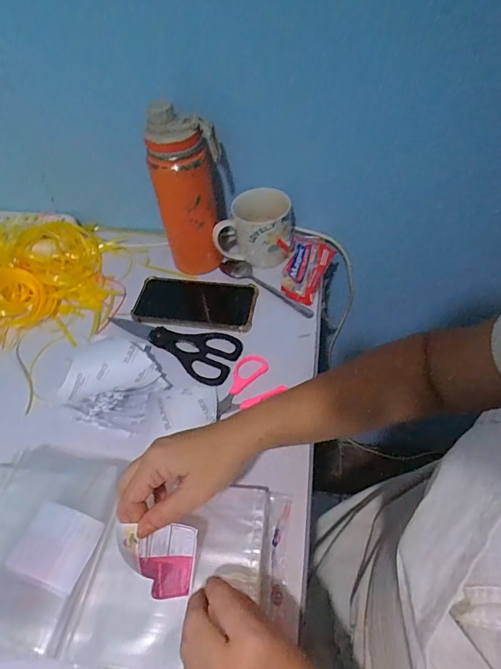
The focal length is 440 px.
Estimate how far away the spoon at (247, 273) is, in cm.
63.0
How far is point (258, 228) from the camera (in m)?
0.596
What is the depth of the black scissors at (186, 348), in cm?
57.3
